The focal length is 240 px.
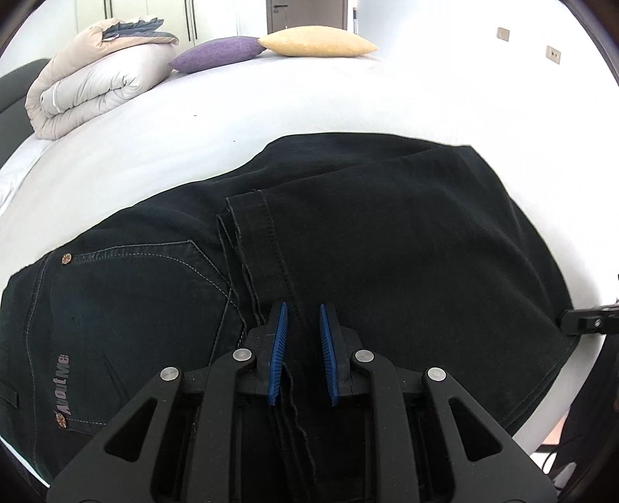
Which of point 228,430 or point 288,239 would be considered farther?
point 288,239

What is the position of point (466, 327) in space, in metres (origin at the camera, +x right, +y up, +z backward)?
(0.089, -0.042, -0.110)

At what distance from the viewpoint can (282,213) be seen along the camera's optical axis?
0.444ft

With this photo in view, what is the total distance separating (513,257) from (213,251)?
20.3cm

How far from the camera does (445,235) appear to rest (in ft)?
0.442

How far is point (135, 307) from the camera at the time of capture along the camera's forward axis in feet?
0.393

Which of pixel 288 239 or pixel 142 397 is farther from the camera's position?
pixel 288 239

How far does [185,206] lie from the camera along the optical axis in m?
0.153

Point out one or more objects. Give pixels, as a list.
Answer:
- white bed (348, 93)
- folded beige duvet (93, 85)

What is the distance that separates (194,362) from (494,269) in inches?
7.52

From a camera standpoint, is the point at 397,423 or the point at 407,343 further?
the point at 407,343

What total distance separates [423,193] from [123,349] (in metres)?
0.220

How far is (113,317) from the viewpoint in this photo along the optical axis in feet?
0.376

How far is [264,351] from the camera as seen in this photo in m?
0.078

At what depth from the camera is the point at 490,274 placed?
0.410 feet

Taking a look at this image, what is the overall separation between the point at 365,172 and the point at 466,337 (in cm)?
12.1

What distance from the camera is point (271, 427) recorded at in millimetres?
88

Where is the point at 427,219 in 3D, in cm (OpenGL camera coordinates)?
(7.6, 2.2, -14.0)
